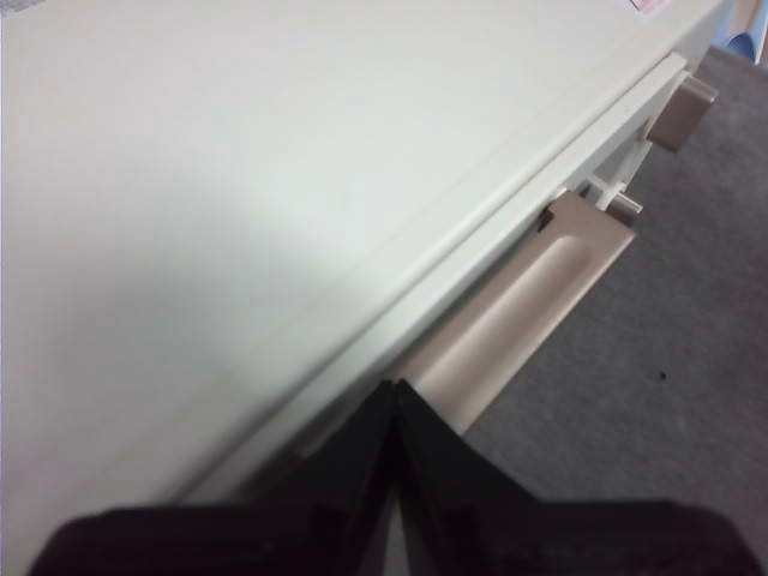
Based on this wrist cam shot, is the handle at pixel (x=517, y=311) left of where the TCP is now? No
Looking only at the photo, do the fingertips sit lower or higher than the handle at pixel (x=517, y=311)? Lower
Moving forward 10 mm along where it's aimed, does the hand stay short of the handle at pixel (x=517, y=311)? Yes
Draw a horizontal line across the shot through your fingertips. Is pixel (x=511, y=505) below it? Yes
